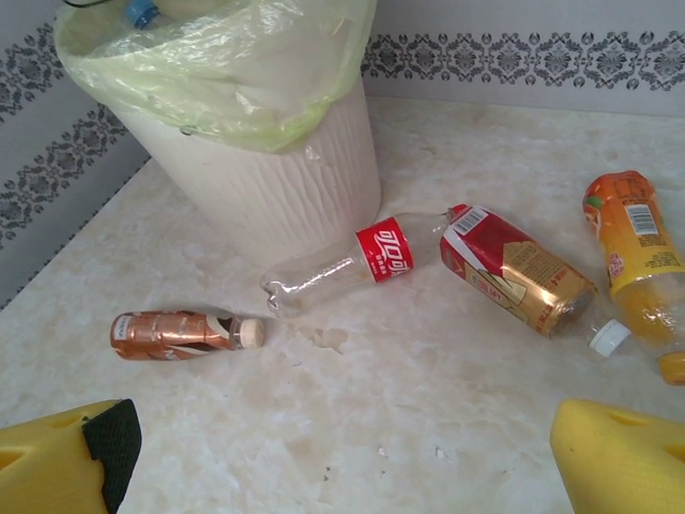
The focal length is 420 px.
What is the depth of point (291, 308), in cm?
47.1
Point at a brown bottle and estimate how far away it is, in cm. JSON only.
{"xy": [153, 334], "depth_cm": 45.2}
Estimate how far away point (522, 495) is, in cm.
33.0
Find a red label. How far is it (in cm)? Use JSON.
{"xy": [383, 245], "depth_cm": 44.0}
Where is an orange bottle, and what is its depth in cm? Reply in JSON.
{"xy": [645, 267], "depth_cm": 35.2}
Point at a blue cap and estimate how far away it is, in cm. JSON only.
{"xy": [143, 16], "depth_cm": 43.7}
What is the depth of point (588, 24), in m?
0.485
